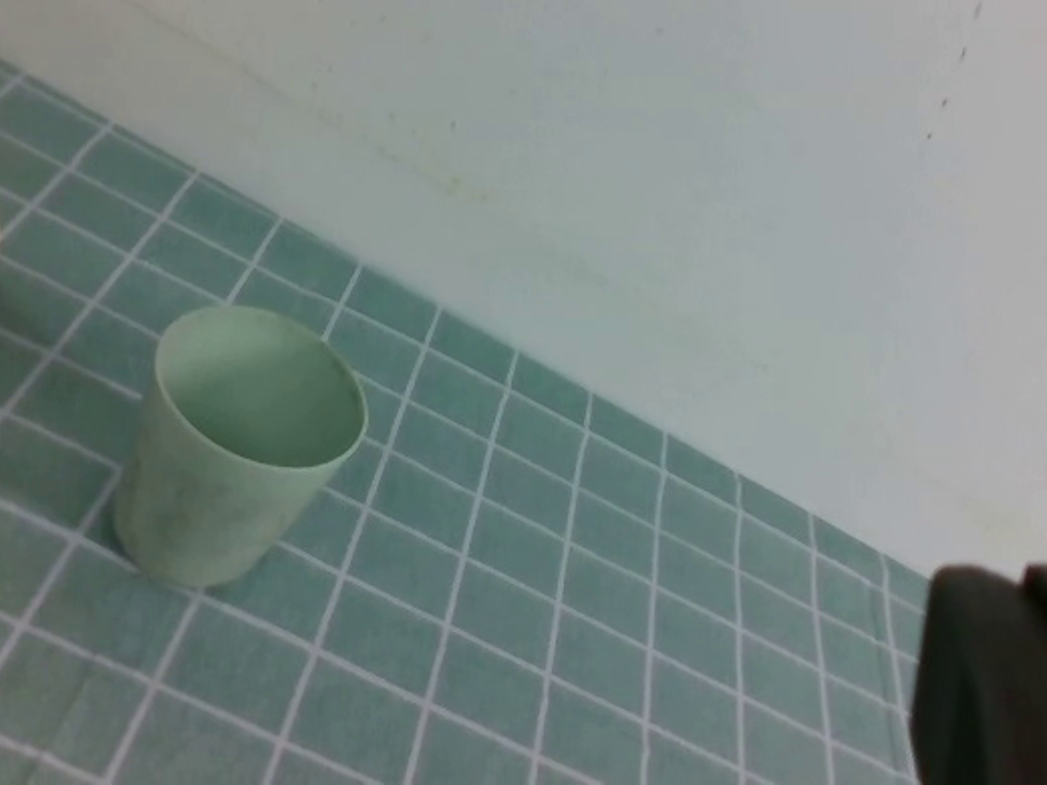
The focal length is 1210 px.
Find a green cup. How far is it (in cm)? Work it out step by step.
Position in the image: (252, 411)
Edges: (206, 585), (281, 316)
Size in the image = √((281 - 206)² + (585 - 316)²) = 279 px
Real size ≈ 10.6 cm
Distance from the camera = focal length × real size / size in the image = 1210 × 10.6 / 279 = 46.0 cm
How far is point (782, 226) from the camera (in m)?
0.63
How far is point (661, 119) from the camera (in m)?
0.61
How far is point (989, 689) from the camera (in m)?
0.09
